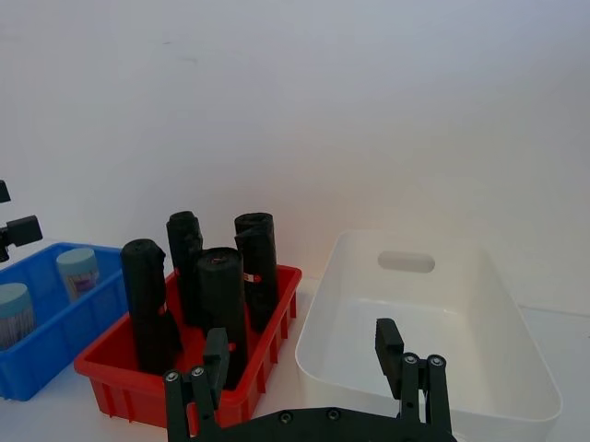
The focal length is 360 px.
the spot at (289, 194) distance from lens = 580 mm
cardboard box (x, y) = not visible
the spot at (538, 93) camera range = 435 mm
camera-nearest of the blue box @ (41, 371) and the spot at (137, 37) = the blue box @ (41, 371)
